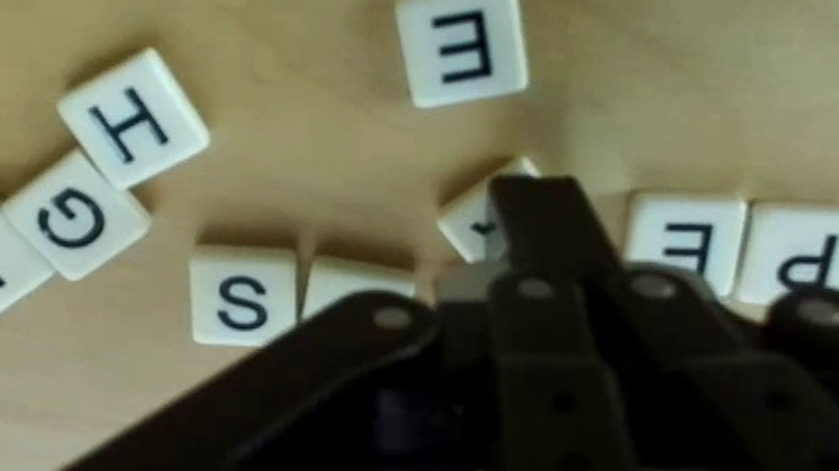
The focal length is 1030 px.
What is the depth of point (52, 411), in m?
0.20
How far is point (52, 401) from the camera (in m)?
0.20
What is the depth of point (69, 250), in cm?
17.7
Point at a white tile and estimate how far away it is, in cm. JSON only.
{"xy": [459, 24], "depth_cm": 15.9}
